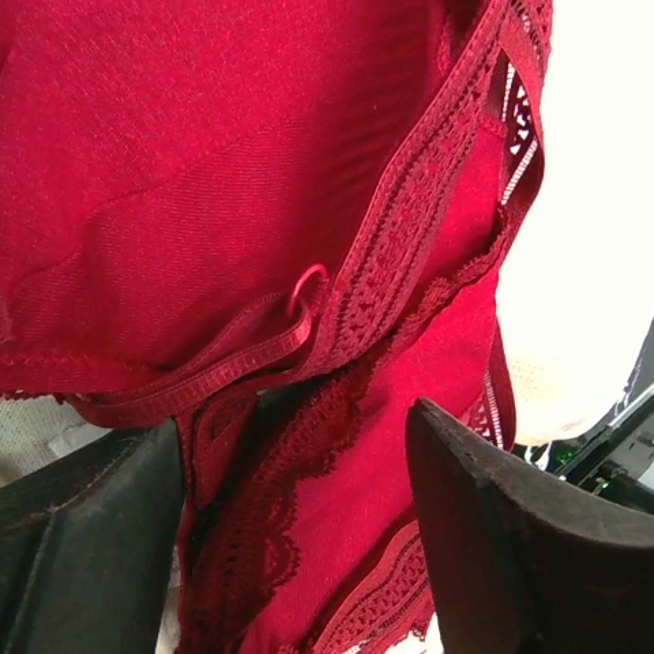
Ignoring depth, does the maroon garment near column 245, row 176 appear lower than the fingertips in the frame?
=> no
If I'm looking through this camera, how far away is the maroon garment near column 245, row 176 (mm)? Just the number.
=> 103
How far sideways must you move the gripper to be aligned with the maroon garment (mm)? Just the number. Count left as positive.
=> 8
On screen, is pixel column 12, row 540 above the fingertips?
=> no
